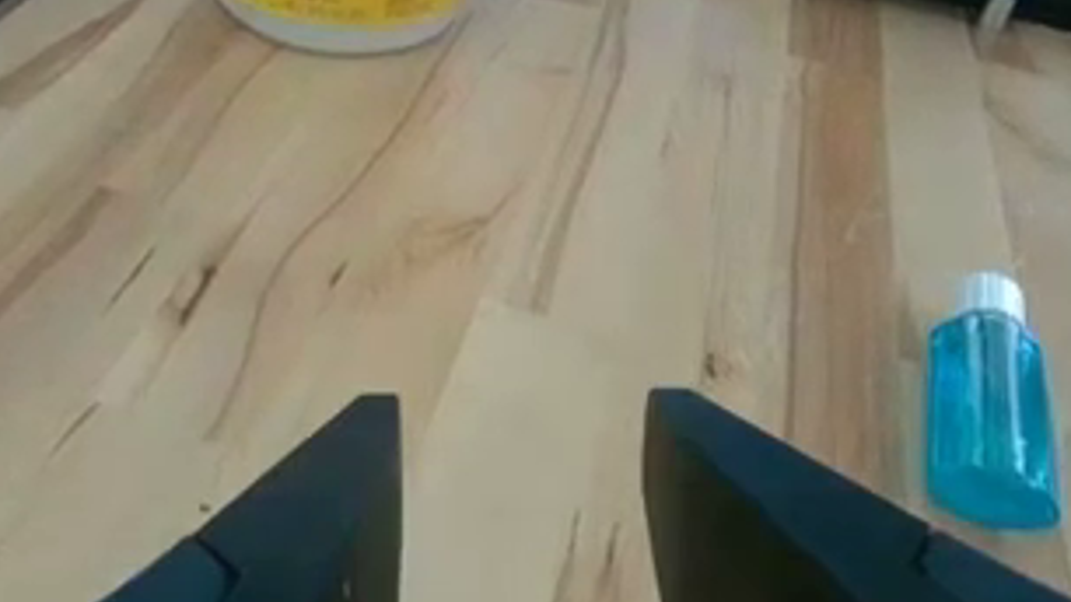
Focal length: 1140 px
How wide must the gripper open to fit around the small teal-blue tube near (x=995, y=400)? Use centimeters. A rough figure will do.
3 centimeters
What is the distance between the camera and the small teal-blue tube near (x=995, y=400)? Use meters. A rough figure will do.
0.32 meters
